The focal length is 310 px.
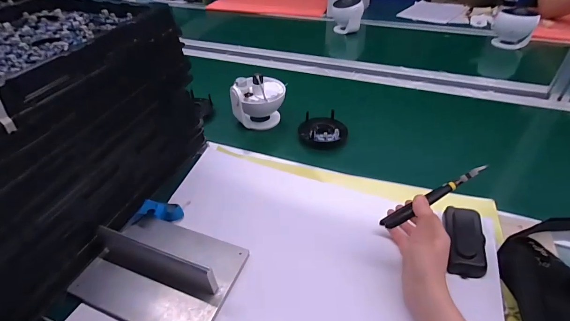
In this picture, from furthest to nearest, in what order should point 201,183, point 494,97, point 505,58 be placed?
point 505,58, point 494,97, point 201,183

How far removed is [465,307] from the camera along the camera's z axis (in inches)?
15.31

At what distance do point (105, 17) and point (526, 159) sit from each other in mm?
1068

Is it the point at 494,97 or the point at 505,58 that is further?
the point at 505,58

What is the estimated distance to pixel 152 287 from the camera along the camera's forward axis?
16.35 inches

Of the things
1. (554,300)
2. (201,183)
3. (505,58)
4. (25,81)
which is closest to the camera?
(25,81)

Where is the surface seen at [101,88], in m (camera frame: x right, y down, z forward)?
(-0.233, -0.091, 0.394)

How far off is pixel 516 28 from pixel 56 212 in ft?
4.268

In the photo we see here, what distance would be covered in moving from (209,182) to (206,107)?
259mm

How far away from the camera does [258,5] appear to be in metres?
1.497

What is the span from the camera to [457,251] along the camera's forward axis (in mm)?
416

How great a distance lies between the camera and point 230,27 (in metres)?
1.504

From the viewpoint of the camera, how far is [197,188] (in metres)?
0.548

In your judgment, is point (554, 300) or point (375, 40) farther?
point (375, 40)

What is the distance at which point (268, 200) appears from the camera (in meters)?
0.542

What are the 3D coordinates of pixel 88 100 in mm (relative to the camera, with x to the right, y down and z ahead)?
(-241, -73, 382)

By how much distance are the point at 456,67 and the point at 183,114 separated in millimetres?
1123

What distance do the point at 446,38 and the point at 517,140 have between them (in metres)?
0.557

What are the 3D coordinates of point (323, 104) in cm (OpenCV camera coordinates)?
(11.5, -16.9, 93.9)

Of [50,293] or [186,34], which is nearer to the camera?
[50,293]

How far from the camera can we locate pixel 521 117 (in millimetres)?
821

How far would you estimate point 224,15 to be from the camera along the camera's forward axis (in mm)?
1468

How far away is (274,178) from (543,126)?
30.03 inches
